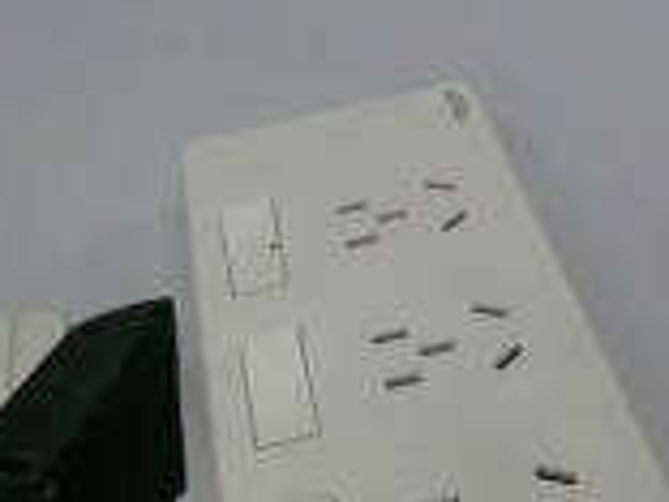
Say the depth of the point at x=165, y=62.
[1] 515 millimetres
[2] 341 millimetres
2
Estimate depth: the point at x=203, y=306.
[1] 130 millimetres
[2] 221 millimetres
2
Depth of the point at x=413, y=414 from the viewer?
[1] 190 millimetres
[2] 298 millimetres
1
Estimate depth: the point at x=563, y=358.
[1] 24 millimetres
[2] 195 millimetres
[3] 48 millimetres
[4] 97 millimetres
2
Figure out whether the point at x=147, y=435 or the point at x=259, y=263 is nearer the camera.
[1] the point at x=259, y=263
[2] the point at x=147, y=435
2
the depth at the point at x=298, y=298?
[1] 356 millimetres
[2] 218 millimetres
2
